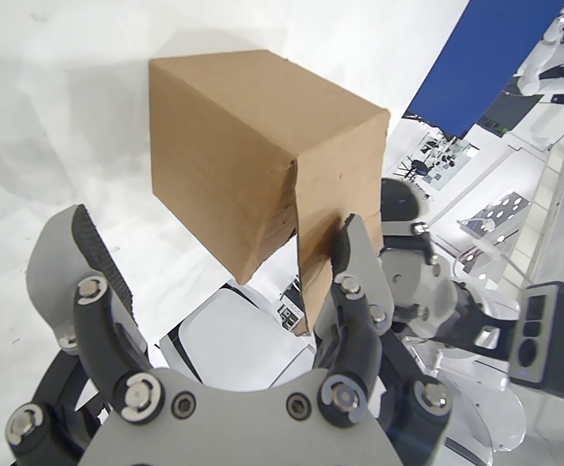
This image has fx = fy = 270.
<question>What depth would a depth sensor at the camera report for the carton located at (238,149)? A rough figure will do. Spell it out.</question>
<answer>nine centimetres</answer>
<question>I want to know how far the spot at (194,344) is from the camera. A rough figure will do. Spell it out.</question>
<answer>forty-nine centimetres</answer>
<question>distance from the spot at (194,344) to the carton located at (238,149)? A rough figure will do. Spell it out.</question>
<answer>forty-nine centimetres</answer>
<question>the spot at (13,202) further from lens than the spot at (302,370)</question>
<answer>nope</answer>
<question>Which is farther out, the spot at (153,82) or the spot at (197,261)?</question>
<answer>the spot at (197,261)</answer>
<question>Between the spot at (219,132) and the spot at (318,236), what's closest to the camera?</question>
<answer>the spot at (219,132)</answer>
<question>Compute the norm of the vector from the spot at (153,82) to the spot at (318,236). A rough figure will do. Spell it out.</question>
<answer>ten centimetres</answer>
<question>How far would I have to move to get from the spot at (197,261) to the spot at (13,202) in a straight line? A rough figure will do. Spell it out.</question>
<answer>nineteen centimetres</answer>
